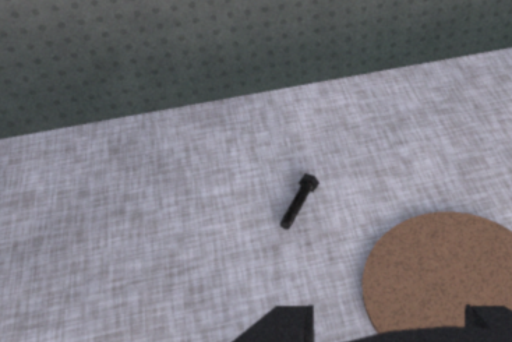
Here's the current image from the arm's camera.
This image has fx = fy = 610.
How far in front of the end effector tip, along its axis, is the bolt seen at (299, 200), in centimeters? 17.8 cm more.
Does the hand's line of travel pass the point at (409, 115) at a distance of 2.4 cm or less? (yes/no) No.
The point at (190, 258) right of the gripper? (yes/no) No.
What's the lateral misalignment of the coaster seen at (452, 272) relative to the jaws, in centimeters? 4.1 cm to the right to line up with the coaster seen at (452, 272).
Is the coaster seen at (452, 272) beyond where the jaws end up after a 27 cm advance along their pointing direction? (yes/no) No.
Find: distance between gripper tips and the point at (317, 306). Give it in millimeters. I estimate 147 mm.
